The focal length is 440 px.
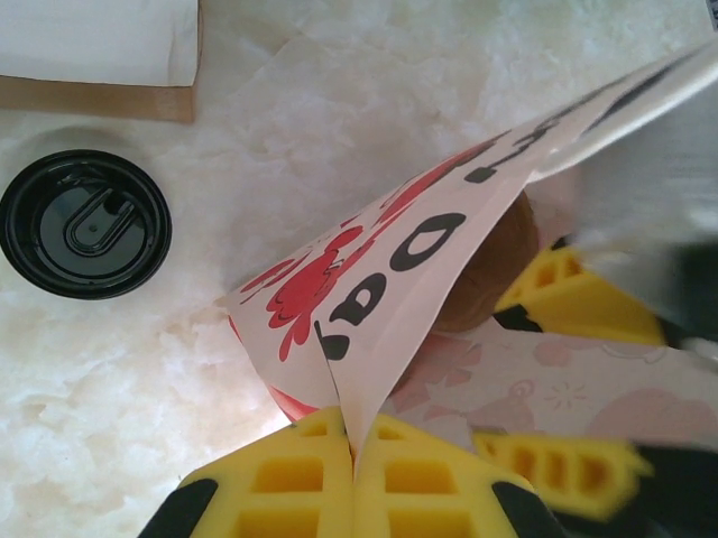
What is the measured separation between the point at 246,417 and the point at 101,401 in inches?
3.80

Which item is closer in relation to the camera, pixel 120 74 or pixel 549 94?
pixel 120 74

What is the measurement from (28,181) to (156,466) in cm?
20.0

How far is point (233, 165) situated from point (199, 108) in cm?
4.7

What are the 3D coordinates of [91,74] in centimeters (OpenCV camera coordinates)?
(-15.6, -11.9, 26.1)

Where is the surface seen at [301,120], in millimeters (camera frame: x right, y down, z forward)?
(-39, -117, 339)

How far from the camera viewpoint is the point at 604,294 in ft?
0.49

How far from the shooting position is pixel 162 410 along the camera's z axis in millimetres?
302

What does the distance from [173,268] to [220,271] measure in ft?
0.10

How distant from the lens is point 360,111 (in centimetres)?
35.4

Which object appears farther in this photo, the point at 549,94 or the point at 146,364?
the point at 549,94

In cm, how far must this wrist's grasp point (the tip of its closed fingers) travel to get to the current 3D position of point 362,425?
1.9

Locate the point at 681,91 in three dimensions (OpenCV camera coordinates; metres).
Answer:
(0.055, -0.030, 0.073)

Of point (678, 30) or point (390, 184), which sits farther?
point (678, 30)

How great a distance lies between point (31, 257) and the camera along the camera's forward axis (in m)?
0.25

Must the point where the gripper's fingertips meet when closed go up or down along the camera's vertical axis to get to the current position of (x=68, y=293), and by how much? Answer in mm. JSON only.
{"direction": "up", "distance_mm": 22}

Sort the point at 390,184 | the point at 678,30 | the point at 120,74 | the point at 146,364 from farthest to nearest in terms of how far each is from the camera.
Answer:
the point at 678,30 → the point at 390,184 → the point at 146,364 → the point at 120,74

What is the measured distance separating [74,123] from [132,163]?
0.140ft

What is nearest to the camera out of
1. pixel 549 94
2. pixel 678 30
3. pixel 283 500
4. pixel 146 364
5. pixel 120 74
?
pixel 283 500

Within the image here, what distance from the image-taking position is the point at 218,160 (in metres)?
0.32

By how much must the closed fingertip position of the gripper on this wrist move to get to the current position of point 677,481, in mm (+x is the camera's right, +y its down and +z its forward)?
(74, 14, 7)

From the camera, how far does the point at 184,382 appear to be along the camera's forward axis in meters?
0.31

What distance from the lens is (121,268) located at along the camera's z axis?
0.28 metres

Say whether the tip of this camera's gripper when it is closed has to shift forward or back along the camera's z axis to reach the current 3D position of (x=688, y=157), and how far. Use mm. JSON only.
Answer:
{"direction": "back", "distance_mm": 22}

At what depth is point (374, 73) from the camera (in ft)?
1.18

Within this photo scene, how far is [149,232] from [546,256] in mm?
236

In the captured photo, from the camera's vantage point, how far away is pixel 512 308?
0.587 ft
